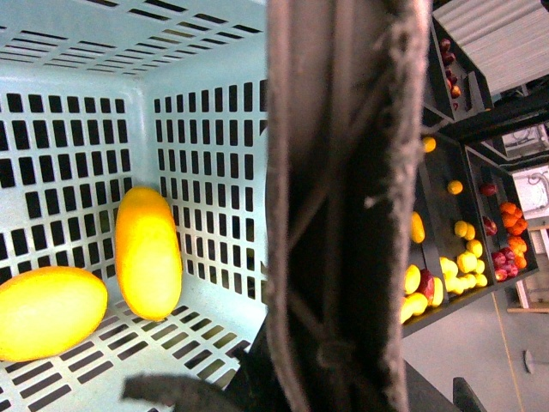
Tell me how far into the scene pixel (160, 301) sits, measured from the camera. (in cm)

28.2

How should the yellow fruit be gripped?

Gently, to avoid bruising

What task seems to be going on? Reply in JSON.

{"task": "moving fruit between a basket and display shelves"}

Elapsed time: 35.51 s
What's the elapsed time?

35.51 s

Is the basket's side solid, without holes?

No, it is covered in rows of holes.

